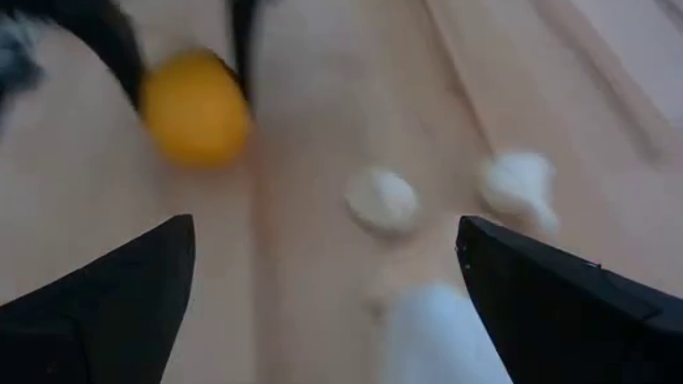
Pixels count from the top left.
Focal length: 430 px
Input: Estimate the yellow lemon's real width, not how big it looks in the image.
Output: 2.0 inches
